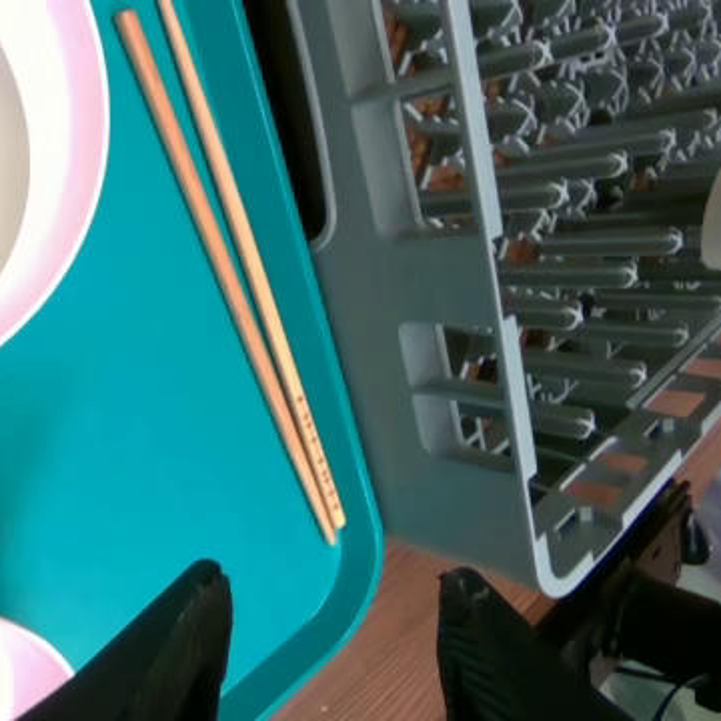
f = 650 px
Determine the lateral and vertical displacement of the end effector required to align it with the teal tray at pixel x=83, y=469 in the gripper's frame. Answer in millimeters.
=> left: 91mm, down: 66mm
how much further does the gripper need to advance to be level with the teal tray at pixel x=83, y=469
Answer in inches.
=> 4.9in
